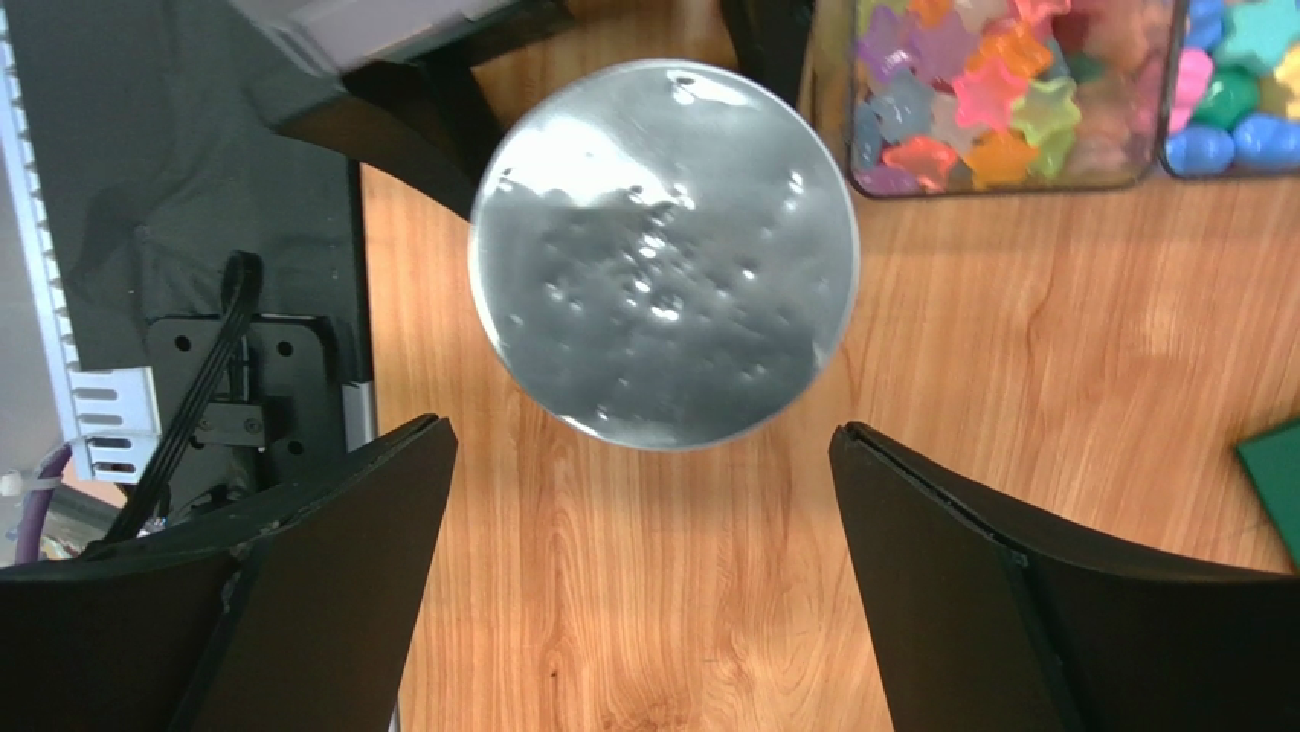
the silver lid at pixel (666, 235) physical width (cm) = 8
